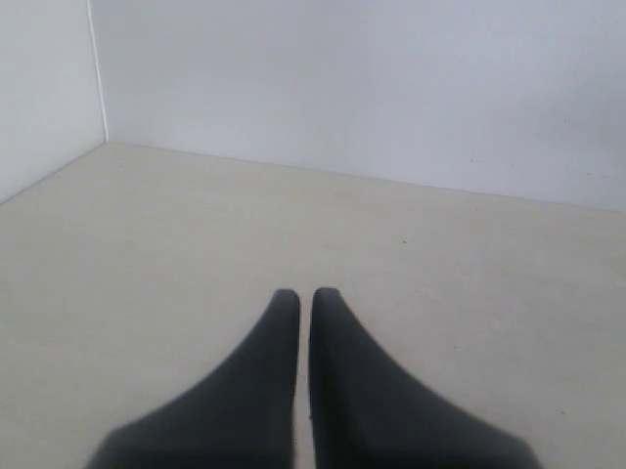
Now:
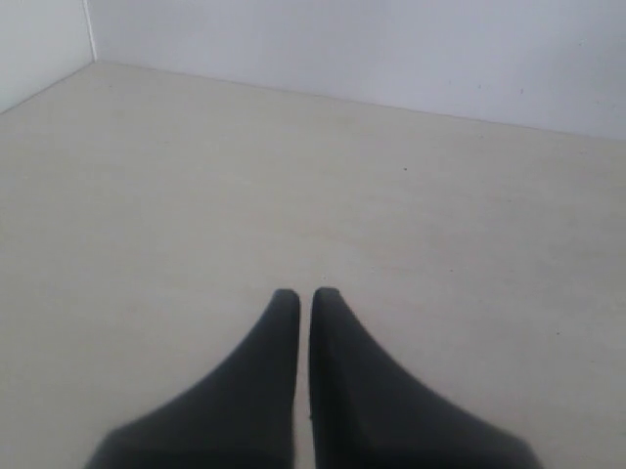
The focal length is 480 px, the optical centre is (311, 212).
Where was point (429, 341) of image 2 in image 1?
hidden
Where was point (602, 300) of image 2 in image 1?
[606, 375]
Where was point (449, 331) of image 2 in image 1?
hidden
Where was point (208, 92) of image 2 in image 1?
[215, 169]
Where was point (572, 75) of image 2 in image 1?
[562, 149]
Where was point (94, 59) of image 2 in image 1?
[105, 140]
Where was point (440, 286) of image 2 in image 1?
[444, 363]
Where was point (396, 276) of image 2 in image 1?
[400, 352]
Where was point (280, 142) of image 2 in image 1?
[283, 216]
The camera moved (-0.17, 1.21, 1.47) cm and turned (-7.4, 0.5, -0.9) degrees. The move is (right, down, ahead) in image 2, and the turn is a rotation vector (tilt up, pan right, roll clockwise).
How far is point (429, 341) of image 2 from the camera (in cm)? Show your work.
Same point in image 1: hidden, so can't triangulate
Estimated depth: about 33.2 cm
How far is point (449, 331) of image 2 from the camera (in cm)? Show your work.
Same point in image 1: hidden, so can't triangulate
Estimated depth: about 34.0 cm
